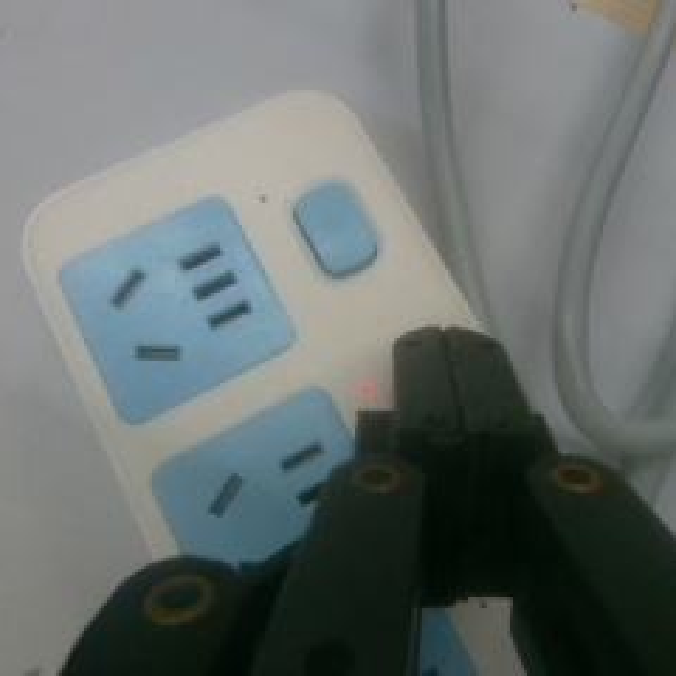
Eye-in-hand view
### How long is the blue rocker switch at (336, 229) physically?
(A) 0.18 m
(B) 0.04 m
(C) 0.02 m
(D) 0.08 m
(C)

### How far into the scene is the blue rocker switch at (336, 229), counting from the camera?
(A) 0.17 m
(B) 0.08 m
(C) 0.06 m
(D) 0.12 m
(D)

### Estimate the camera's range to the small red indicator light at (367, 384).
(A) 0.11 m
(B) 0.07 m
(A)

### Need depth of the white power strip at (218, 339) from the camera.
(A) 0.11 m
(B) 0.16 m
(A)

